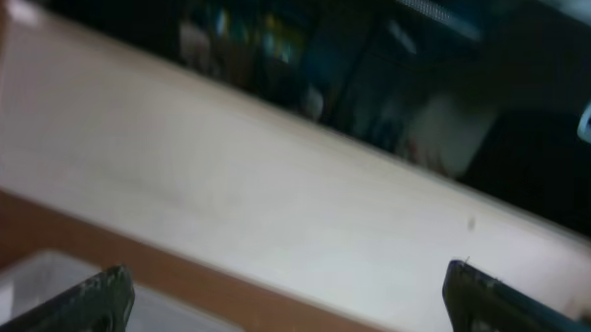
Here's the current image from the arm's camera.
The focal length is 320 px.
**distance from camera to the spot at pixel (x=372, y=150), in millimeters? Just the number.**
732

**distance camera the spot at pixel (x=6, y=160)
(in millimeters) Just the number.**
679

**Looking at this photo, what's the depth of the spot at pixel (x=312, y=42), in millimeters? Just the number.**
703

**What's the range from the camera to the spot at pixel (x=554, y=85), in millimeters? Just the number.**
727

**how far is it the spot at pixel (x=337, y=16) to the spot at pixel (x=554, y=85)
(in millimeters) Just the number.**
518

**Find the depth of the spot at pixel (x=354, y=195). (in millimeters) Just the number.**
724

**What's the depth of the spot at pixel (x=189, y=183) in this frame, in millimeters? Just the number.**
707

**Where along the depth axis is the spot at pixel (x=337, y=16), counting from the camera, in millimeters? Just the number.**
693

